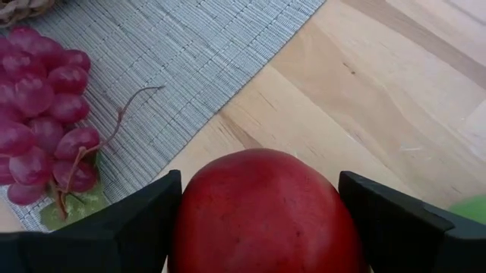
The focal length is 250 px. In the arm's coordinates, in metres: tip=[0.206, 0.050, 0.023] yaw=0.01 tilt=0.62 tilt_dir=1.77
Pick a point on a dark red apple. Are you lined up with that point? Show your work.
Dark red apple: pixel (266, 212)
Where the gripper would land if it went straight down: (265, 179)
Error right in the image ≈ 0.002 m
Error up in the image ≈ -0.012 m
Image right, in the arm's axes = (cos(yaw), sin(yaw)) = (cos(0.01), sin(0.01)) = (1.000, 0.010)
Image up, in the arm's axes = (-sin(yaw), cos(yaw)) = (-0.010, 1.000)
Move = error right × image right + error up × image up = 0.002 × (1.000, 0.010) + (-0.012) × (-0.010, 1.000) = (0.002, -0.012) m
Goal = tip + move = (0.206, 0.050) + (0.002, -0.012) = (0.208, 0.038) m
Length of the move = √(0.002² + (-0.012)²) = 0.012 m
Lined up (within 0.02 m)? 0.012 < 0.02, so yes
